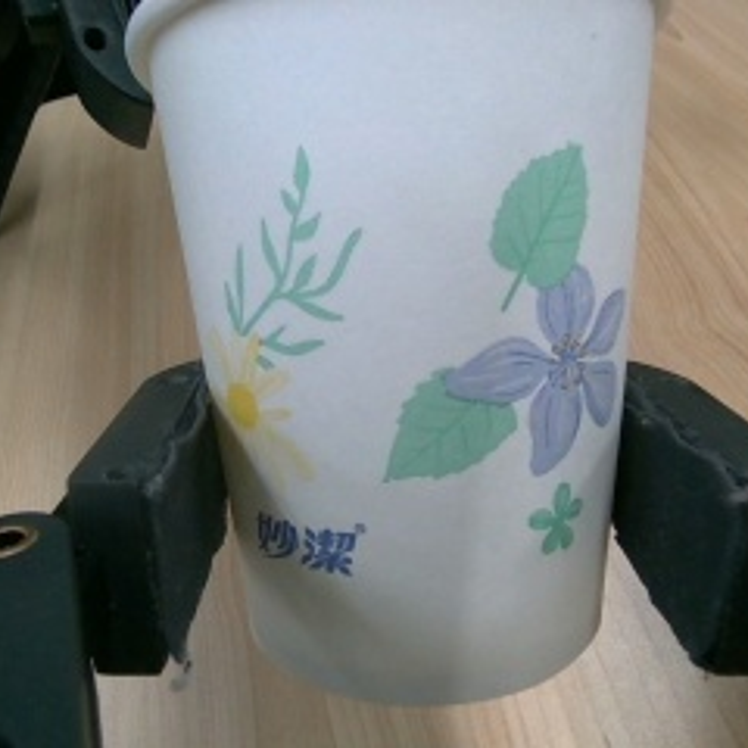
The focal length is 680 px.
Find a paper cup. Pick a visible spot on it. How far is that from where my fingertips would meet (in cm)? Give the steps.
Where the fingertips would meet: at (410, 413), depth ≈ 11.2 cm
Paper cup: at (406, 135), depth ≈ 6.4 cm
Forward = object depth - fingertip depth = 6.4 - 11.2 = -4.8 cm
Right of the fingertips ≈ -0.4 cm
Down from the fingertips ≈ -2.9 cm
Straight-line distance = √(forward² + right² + down²) = √((-4.8)² + (-0.4)² + (-2.9)²) = 5.6 cm
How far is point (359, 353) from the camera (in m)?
0.072
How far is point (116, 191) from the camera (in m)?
0.374
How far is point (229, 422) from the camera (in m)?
0.085
